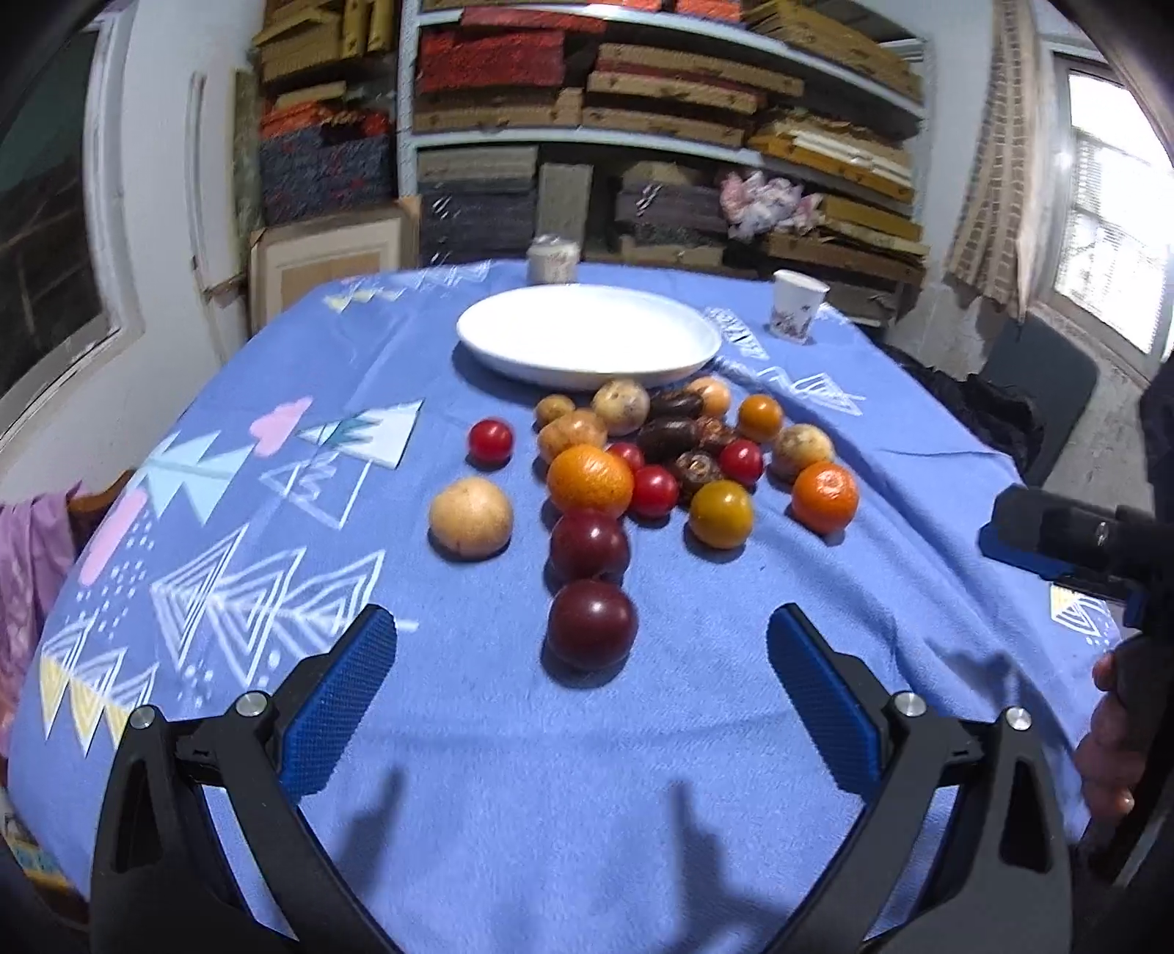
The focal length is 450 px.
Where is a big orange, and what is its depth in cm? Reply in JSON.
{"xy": [585, 478], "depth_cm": 23.5}
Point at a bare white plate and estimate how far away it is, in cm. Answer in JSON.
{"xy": [552, 336], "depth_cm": 45.5}
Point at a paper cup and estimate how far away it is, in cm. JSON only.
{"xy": [800, 296], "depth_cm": 47.6}
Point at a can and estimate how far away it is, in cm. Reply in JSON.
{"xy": [552, 260], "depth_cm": 50.4}
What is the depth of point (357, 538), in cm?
23.9
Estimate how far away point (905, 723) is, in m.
0.056
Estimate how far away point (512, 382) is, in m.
0.383
